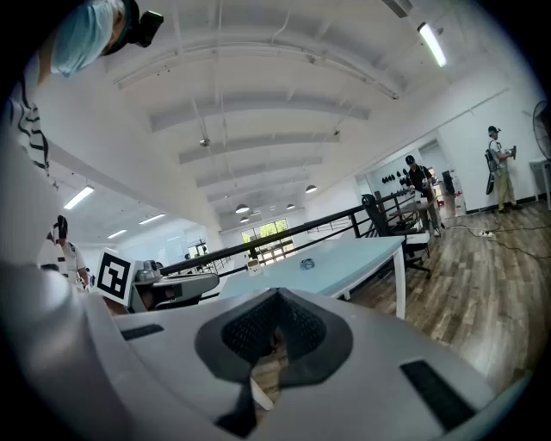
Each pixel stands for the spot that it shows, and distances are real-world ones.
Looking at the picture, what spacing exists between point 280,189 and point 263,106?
4.77 metres

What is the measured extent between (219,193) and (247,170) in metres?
1.76

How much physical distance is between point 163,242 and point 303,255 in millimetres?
6214

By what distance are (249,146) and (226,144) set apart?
729 mm

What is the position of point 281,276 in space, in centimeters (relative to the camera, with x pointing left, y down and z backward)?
(-3.7, 37.2, -82.7)

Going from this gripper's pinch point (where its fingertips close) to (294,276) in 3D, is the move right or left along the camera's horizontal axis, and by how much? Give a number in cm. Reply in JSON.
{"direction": "right", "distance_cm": 11.5}

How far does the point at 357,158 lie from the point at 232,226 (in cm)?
695.9

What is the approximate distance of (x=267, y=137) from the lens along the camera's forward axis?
3.73 metres

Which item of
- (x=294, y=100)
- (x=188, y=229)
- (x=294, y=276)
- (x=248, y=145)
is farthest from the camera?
(x=188, y=229)

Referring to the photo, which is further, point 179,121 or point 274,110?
point 274,110

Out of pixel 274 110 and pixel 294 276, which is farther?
pixel 274 110

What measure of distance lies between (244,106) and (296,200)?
626.3 centimetres

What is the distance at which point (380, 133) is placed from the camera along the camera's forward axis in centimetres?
321.4

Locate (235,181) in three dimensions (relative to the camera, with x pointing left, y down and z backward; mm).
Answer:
(1744, -1694, -5279)

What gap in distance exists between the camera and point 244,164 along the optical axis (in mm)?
4639

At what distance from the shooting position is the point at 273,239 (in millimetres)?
1432

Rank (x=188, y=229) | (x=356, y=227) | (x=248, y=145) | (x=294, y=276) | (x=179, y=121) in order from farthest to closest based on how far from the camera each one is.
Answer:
(x=188, y=229) → (x=248, y=145) → (x=179, y=121) → (x=356, y=227) → (x=294, y=276)

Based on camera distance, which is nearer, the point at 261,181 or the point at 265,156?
the point at 265,156

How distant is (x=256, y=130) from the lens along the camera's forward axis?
3291 millimetres

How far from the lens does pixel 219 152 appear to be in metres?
3.52

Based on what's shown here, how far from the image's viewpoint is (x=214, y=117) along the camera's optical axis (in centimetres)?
238.2

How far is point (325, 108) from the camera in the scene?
2.86 m

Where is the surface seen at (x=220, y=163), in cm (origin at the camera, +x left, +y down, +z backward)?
(191.5, -199.5, -407.5)

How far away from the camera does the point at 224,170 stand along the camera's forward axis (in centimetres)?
453.9

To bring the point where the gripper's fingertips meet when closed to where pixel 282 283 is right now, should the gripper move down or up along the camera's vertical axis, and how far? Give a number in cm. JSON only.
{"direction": "down", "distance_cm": 30.7}

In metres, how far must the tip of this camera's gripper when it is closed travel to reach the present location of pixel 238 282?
0.99

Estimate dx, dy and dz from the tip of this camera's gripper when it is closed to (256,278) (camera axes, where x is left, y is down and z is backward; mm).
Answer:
(148, 386, -832)
